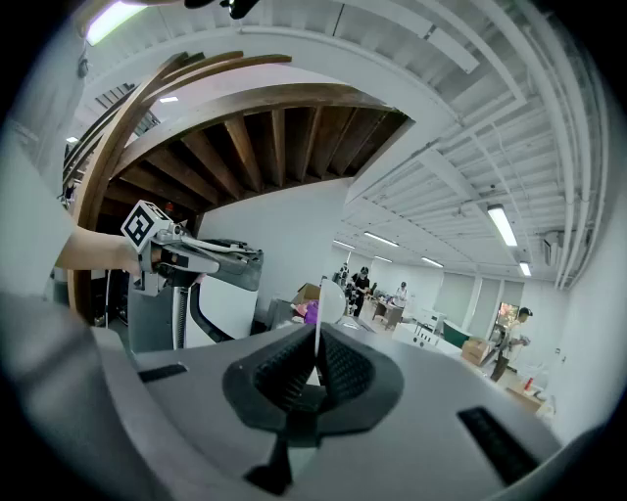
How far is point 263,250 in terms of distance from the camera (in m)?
1.83

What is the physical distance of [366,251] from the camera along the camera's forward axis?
5686 mm

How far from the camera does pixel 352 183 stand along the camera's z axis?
2013mm

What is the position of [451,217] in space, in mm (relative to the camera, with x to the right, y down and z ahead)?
(2370, -573, 2035)

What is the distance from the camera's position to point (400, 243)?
14.320 feet

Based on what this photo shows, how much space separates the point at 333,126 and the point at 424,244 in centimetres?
404.0

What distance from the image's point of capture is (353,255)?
19.592 ft

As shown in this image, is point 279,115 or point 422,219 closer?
point 279,115

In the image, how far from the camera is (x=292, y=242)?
6.255 feet

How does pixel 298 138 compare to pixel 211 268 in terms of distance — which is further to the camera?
pixel 298 138

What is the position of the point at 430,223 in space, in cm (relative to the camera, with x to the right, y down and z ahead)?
(234.8, -54.9, 257.5)

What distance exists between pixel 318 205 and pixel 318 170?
18.21 inches

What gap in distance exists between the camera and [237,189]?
1.56m

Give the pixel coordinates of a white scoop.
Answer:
[330,302]

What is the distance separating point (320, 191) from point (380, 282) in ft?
16.94

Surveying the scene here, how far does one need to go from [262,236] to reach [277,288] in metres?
0.71

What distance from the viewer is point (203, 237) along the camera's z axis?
1688 mm

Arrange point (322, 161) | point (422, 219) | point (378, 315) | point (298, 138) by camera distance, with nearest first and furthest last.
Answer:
point (298, 138)
point (322, 161)
point (422, 219)
point (378, 315)
